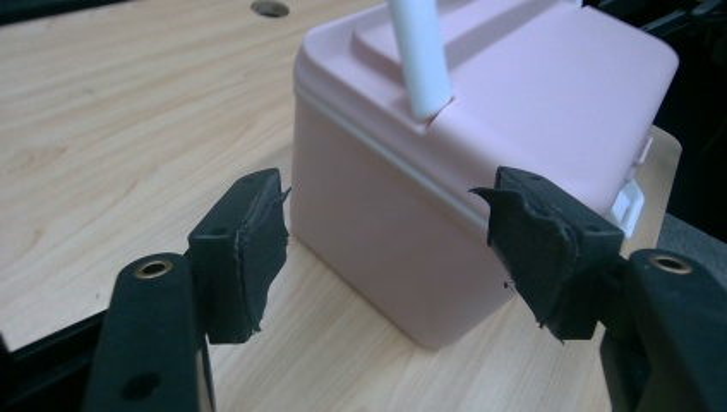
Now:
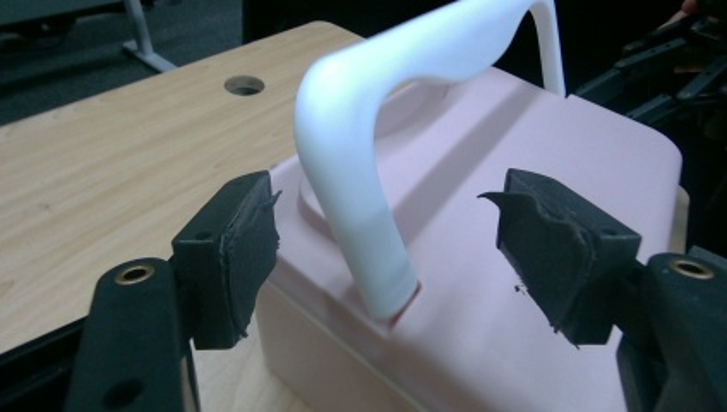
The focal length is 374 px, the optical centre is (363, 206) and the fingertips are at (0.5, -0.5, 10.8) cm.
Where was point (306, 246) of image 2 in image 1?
[355, 74]
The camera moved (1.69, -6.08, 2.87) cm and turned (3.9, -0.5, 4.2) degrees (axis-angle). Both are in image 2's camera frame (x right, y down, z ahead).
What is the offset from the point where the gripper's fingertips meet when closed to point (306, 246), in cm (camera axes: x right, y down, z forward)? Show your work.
In image 1: (355, 74)
Lens distortion: small
Corrected for the turn = (355, 74) rotated by (-3.9, 0.5, -4.2) degrees = (350, 103)
Parallax in y = 103 - 246 = -143 px
Pixels from centre = 103 - 206 = -103 px
Depth = (focal length * move down - pixels from centre * move ahead) / parallax = (374 * (-6.08) - (-103) * 2.87) / (-143) = (-2273.92 - (-295.61)) / (-143) = -1978.31 / (-143) = 13.8 cm
Right of the camera = (x - centre x) * depth / focal length = (306 - 363) * 13.8 / 374 = -2.1 cm
Down from the camera = (y - centre y) * depth / focal length = (246 - 206) * 13.8 / 374 = 1.5 cm
Offset = (right, down, depth) - fingertips = (-2.1, 1.5, 13.8) - (0.5, -0.5, 10.8) = (-2.6, 2.0, 3.0) cm
Between the fingers? no
